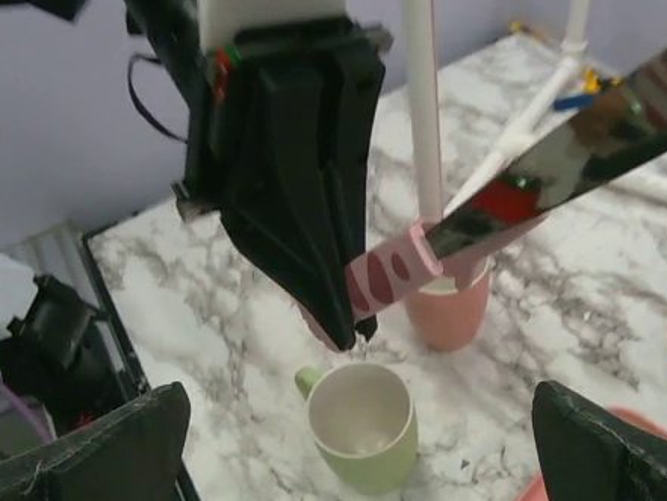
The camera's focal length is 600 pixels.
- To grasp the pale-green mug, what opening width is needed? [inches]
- Roughly 3.1 inches
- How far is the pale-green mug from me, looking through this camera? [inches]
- Roughly 20.3 inches
